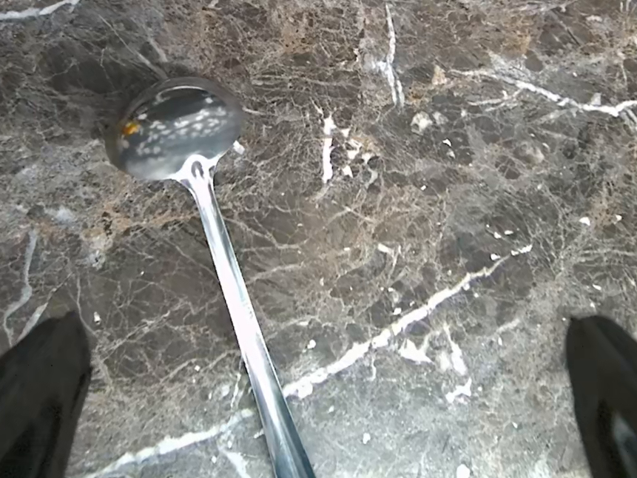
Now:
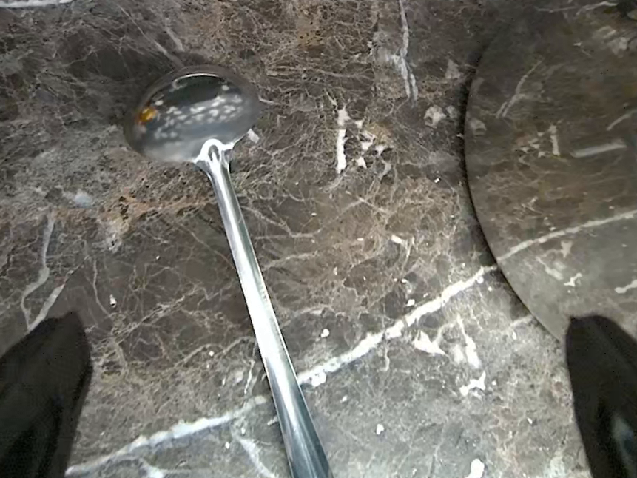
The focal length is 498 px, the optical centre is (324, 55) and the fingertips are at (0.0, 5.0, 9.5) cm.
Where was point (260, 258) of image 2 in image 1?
[246, 271]
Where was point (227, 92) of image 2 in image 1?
[211, 105]
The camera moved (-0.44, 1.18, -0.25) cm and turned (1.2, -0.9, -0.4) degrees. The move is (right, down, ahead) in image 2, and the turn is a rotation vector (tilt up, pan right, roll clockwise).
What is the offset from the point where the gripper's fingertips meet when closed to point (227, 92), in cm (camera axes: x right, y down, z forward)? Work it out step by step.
Same point in image 1: (211, 105)
Lens distortion: small
Corrected for the turn = (211, 105) rotated by (-1.2, 0.9, 0.4) degrees = (219, 115)
Shift in y = 115 - 92 = 23 px
Pixels from centre = 115 - 55 = 60 px
Depth = (focal length * move down - pixels from centre * move ahead) / shift = (498 * 1.18 - 60 * (-0.25)) / 23 = (587.64 - (-15)) / 23 = 602.64 / 23 = 26.2 cm
Right of the camera = (x - centre x) * depth / focal length = (227 - 324) * 26.2 / 498 = -5.1 cm
Down from the camera = (y - centre y) * depth / focal length = (92 - 55) * 26.2 / 498 = 1.9 cm
Offset = (right, down, depth) - fingertips = (-5.1, 1.9, 26.2) - (0.0, 5.0, 9.5) = (-5.1, -3.1, 16.7) cm
Between the fingers? no
